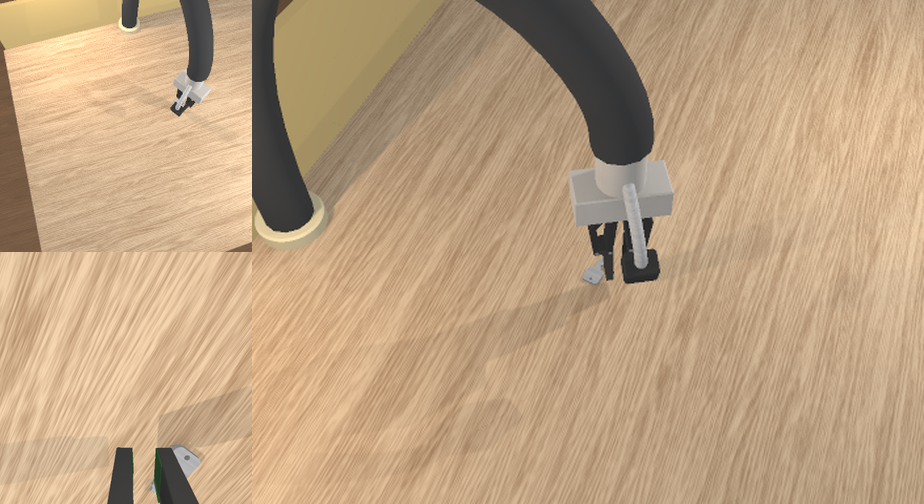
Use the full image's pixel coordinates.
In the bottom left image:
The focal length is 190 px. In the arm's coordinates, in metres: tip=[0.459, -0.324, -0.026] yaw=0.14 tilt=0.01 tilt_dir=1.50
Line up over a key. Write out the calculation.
Key: pixel (184, 462)
Where the gripper would land: (140, 443)
Error right in the image: about 0.031 m
Error up in the image: about -0.011 m
Image right, in the arm's axes = (cos(yaw), sin(yaw)) = (cos(0.14), sin(0.14)) = (0.990, 0.140)
Image up, in the arm's axes = (-sin(yaw), cos(yaw)) = (-0.140, 0.990)
Move = error right * image right + error up * image up = 0.031 * (0.990, 0.140) + (-0.011) * (-0.140, 0.990) = (0.032, -0.007) m
New position = tip + move = (0.459, -0.324) + (0.032, -0.007) = (0.491, -0.331) m
Distance to move = sqrt(0.032^2 + (-0.007)^2) = 0.033 m
Lined up before the move (within 0.02 m)? 0.033 >= 0.02, so no
